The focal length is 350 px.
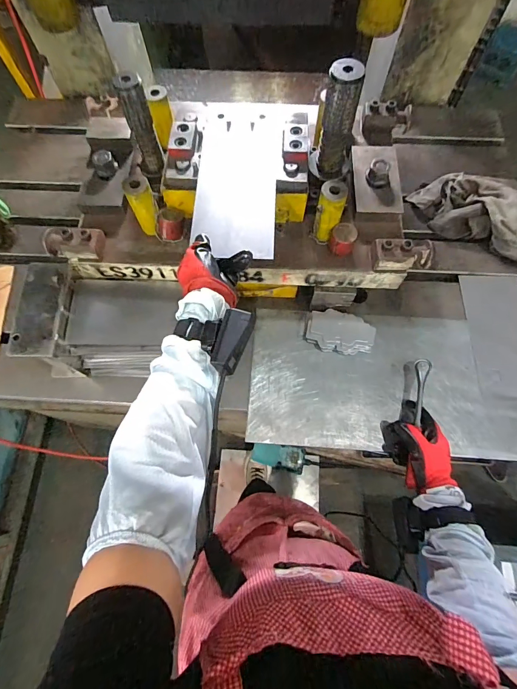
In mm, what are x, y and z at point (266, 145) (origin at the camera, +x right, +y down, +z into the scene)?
(12, -322, 559)

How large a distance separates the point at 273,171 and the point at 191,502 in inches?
18.88

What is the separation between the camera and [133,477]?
0.301 m

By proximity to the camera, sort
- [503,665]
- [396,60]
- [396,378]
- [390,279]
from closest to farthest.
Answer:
1. [503,665]
2. [390,279]
3. [396,378]
4. [396,60]

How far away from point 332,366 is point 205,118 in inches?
19.18

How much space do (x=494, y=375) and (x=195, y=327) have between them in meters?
0.578

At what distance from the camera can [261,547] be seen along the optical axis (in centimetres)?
49.7

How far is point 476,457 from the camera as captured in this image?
0.602 metres

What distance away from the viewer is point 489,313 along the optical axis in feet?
2.248

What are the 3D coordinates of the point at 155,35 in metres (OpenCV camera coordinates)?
(-0.476, -1.421, 1.591)

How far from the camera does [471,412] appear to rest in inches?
24.61

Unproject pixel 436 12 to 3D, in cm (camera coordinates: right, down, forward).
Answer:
(37.3, -69.7, 72.6)

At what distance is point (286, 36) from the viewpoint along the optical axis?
5.525 feet

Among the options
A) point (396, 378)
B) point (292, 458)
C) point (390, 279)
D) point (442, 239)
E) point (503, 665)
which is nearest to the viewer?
point (503, 665)

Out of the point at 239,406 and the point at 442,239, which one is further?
the point at 442,239

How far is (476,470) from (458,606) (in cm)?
152.2

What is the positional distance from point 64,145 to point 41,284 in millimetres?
491

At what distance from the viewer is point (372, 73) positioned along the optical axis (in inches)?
38.14

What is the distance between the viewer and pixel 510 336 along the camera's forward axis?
2.214 ft

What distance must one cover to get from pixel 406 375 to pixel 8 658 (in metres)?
1.811

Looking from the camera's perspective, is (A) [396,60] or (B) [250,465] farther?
(B) [250,465]

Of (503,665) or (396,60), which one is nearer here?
(503,665)

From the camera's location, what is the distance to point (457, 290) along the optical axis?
2.332 ft
